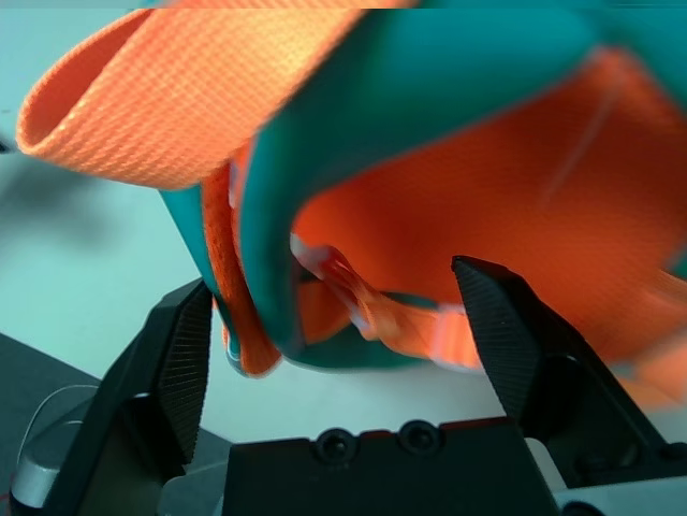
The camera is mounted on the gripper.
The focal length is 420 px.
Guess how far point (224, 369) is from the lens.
33.1 cm
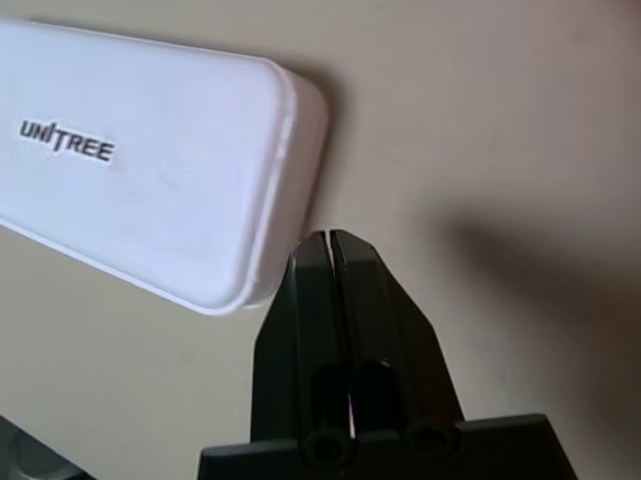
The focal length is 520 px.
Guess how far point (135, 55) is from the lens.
19.9 cm
